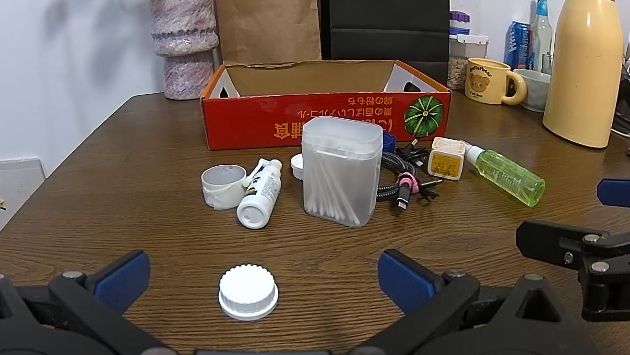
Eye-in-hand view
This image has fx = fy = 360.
A caption banner slides in from one edge of the photo. From which edge, bottom or top, must it come to cover the untouched white cap located at column 246, row 287 before the small green spray bottle located at column 526, row 187? bottom
To help someone find the small green spray bottle located at column 526, row 187, should I tell them to look left of the untouched white cap located at column 246, row 287 in the image? no
Trimming the image from the top edge downward, which of the untouched white cap located at column 246, row 287 or the small green spray bottle located at column 526, row 187 stays visible longer? the untouched white cap
